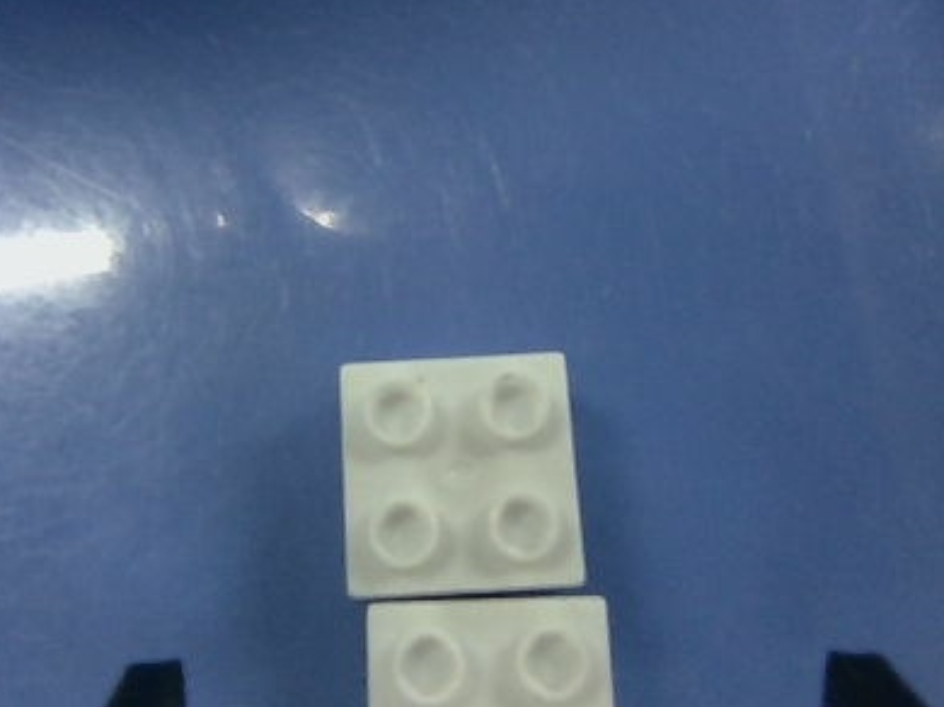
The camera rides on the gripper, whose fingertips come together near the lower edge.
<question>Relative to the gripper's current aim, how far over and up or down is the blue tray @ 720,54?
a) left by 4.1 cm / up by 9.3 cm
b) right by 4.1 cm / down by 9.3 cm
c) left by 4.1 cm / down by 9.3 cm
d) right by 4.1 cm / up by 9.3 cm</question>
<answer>d) right by 4.1 cm / up by 9.3 cm</answer>
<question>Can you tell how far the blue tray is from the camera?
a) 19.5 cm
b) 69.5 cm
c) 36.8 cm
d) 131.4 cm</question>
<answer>a) 19.5 cm</answer>
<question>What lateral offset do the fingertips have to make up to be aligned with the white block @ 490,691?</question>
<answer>left by 0.2 cm</answer>
